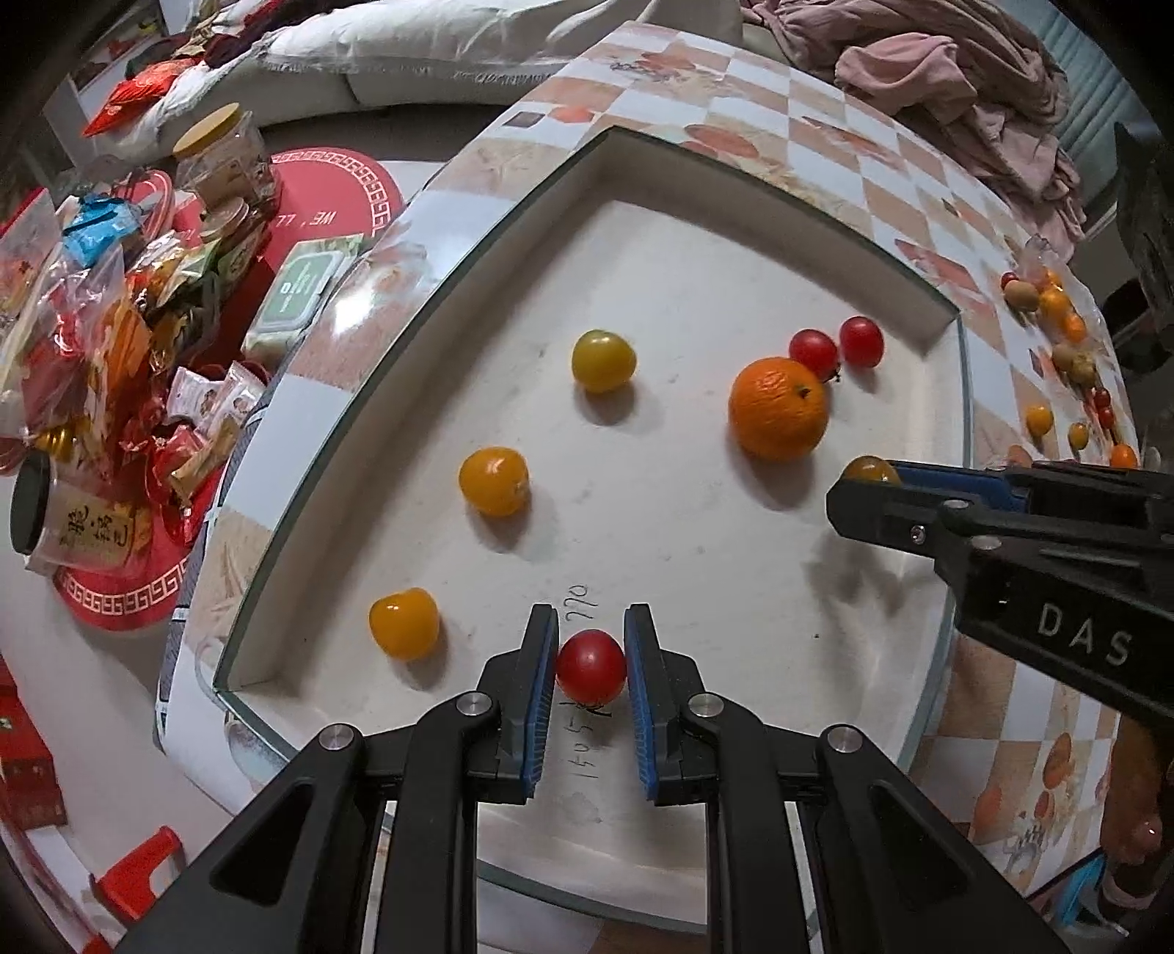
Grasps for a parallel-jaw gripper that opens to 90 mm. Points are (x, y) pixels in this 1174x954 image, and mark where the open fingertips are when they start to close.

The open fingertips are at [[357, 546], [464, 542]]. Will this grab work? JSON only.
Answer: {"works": false, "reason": "misses"}

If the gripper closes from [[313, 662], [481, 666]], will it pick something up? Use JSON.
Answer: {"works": false, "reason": "slips"}

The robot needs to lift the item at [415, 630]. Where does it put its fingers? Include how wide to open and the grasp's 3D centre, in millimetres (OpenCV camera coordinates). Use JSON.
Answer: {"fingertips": [[412, 557], [416, 694]], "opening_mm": 44, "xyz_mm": [-56, 39, 130]}

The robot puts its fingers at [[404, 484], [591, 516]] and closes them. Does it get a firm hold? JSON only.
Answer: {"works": true}

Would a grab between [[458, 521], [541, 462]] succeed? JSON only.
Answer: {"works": true}

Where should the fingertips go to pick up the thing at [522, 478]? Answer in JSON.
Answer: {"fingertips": [[436, 511], [560, 465]]}

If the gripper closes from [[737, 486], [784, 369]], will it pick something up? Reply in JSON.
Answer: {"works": true}

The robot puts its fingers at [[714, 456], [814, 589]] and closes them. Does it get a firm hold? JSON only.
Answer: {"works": false, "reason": "slips"}

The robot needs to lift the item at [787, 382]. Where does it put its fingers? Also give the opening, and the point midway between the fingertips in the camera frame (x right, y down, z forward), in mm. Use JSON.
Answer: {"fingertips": [[707, 369], [817, 483]], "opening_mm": 59, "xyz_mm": [63, -28, 156]}

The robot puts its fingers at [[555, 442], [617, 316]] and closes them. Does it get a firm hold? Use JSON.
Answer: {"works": true}

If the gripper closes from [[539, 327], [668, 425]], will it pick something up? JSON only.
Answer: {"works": true}

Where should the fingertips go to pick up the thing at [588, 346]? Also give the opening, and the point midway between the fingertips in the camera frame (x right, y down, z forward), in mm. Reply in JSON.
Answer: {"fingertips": [[539, 365], [658, 389]], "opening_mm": 44, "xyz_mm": [3, -45, 158]}

